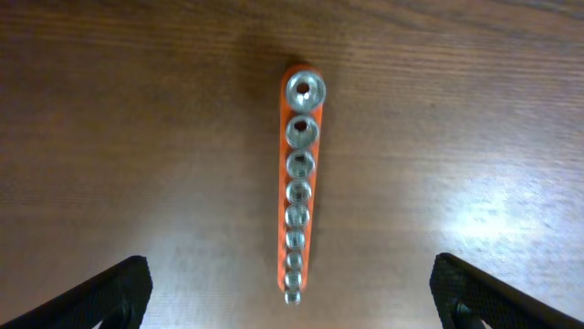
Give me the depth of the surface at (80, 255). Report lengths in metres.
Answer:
around 0.167 metres
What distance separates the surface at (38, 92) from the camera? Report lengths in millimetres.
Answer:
around 131 millimetres
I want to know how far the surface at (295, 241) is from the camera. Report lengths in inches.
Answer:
around 5.7 inches
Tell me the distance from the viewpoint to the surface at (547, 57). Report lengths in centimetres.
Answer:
around 13.3 centimetres
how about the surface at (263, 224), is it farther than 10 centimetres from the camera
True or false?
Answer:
true
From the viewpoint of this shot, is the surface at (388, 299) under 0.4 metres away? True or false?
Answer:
true
